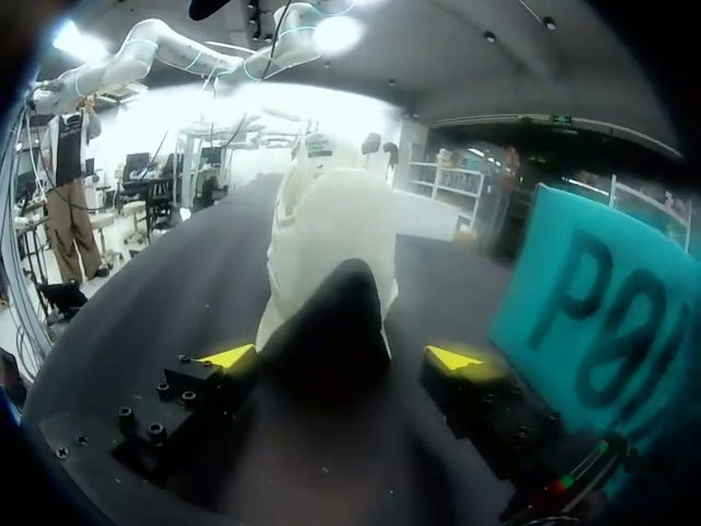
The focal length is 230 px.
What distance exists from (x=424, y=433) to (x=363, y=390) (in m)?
0.047

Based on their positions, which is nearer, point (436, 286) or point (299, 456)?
point (299, 456)

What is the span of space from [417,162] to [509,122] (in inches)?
92.42

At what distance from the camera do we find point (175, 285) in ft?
0.616

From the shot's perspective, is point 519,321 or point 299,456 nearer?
point 299,456

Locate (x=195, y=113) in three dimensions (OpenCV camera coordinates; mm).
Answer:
(-1286, -1326, 1373)

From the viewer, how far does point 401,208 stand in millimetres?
517

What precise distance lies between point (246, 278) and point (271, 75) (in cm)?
479.3

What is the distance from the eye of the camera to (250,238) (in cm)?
34.6

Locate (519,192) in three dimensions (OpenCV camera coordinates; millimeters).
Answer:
(2849, -1190, 2799)

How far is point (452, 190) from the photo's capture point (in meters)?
3.526

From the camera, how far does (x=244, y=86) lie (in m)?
3.005

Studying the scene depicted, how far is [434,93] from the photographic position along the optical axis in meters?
3.405

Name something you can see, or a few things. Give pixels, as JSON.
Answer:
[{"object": "shoe", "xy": [330, 235]}, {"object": "shoebox", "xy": [592, 308]}]

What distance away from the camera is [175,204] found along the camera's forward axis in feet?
5.583

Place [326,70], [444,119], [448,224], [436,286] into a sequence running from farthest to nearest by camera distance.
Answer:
[444,119] > [326,70] > [448,224] > [436,286]

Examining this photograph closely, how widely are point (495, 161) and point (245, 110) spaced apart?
10.917 feet

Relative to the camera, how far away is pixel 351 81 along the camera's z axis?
365.8 centimetres
